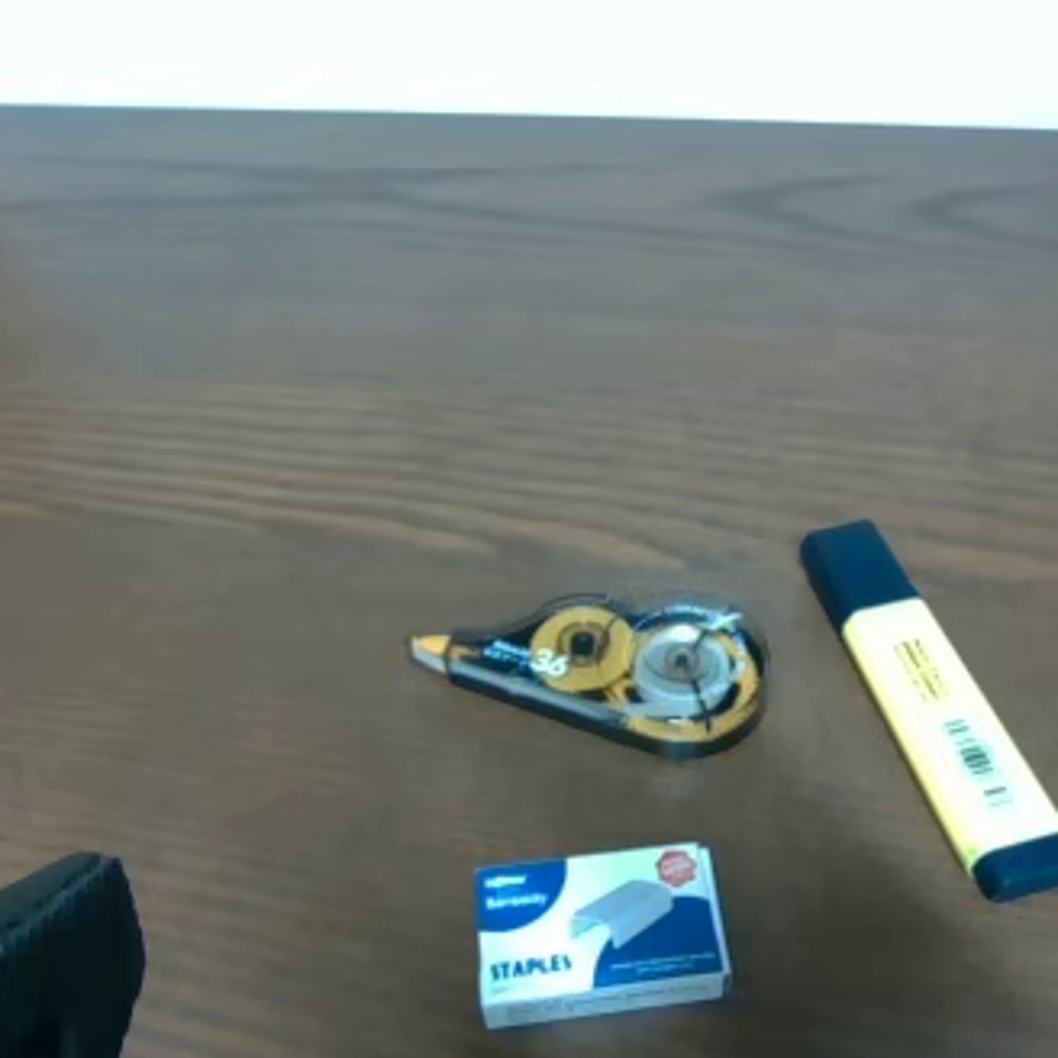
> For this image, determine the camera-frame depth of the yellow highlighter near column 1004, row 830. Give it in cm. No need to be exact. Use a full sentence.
The yellow highlighter near column 1004, row 830 lies at roughly 24 cm from the camera.
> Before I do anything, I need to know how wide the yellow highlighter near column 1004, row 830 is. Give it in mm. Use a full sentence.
The physical width of the yellow highlighter near column 1004, row 830 comes out to 24 mm.
